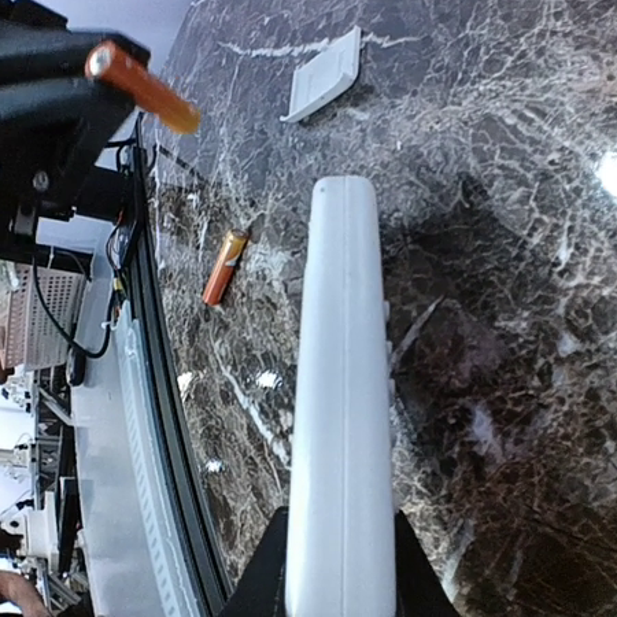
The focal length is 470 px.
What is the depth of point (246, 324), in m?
0.223
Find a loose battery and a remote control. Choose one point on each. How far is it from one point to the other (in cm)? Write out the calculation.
Loose battery: at (225, 266), depth ≈ 24.0 cm
Remote control: at (344, 370), depth ≈ 8.0 cm
Offset across the image ≈ 6.5 cm
Depth offset = 24.0 − 8.0 = 16.0 cm
Distance = √(offset across the image² + depth offset²) = √(6.5² + 16.0²) = 17.3 cm
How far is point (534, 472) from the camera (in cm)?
9.7
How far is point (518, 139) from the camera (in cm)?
11.4
